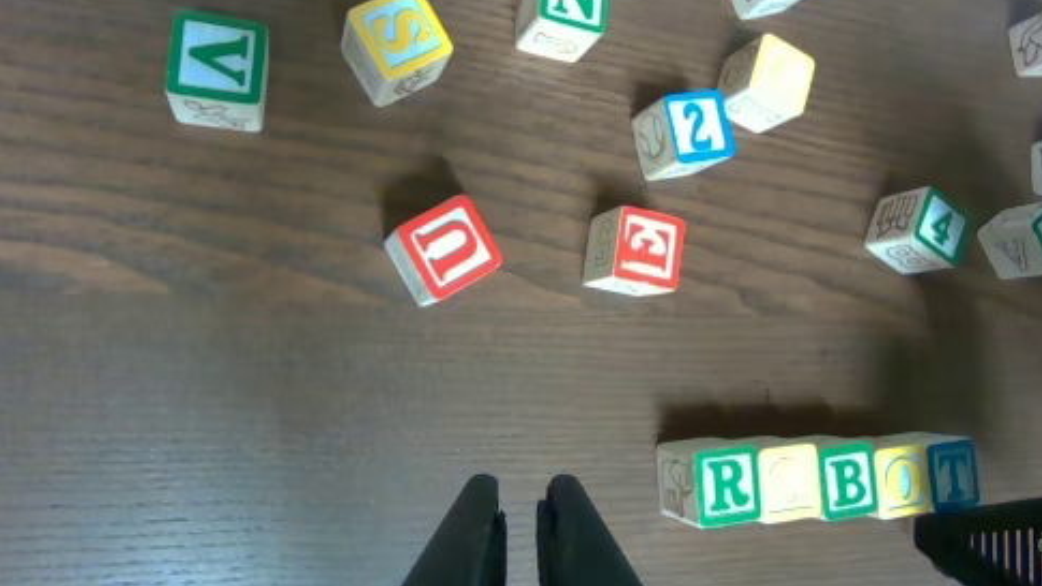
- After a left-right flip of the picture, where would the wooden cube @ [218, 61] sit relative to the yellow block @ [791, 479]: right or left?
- Right
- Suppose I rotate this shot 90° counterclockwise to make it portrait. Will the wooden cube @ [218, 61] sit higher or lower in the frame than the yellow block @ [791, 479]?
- Lower
